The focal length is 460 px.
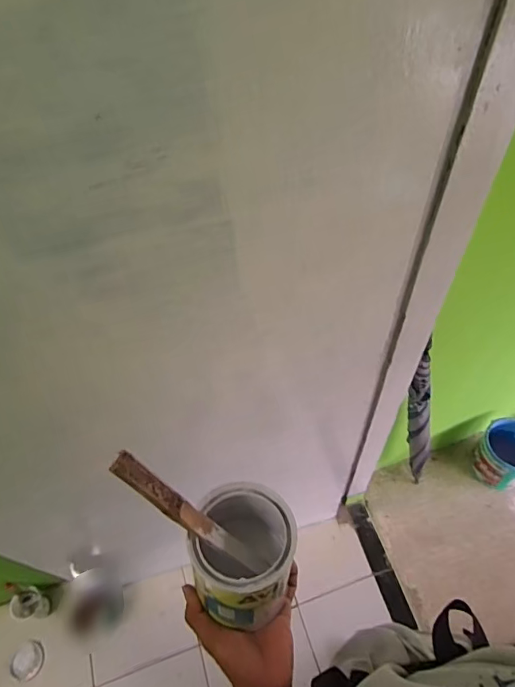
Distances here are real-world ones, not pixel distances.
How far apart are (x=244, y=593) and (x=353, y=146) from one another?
0.417 metres

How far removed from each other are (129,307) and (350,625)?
1306mm

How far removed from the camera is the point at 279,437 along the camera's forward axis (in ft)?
3.061

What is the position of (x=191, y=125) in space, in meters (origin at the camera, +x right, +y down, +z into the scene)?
(-0.051, -0.167, 0.351)

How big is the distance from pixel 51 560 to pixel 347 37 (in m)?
1.488

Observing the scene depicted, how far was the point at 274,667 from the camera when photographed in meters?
0.459

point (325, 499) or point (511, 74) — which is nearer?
point (511, 74)

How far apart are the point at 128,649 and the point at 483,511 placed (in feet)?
4.027

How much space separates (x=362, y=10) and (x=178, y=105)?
0.146m

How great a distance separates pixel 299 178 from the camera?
420 mm

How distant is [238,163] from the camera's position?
0.385 meters

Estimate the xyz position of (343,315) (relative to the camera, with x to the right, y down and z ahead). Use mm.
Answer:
(116, -37, 617)

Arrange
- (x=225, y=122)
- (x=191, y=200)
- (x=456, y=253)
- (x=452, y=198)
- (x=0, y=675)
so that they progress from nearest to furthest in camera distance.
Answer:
(x=225, y=122) → (x=191, y=200) → (x=452, y=198) → (x=456, y=253) → (x=0, y=675)

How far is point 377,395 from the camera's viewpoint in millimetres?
918

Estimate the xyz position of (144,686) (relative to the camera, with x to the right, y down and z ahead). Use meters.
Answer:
(-0.343, 1.044, 1.393)

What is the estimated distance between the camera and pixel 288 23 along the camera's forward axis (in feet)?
1.039

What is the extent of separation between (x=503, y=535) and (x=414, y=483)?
30.9 centimetres

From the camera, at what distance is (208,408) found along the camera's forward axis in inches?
33.97

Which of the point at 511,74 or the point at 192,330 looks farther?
the point at 192,330

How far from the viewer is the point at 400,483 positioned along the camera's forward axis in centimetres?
161.4

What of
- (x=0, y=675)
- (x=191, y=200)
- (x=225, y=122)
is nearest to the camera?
(x=225, y=122)

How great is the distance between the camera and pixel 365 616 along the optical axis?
138.0cm

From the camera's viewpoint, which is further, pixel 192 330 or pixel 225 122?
pixel 192 330
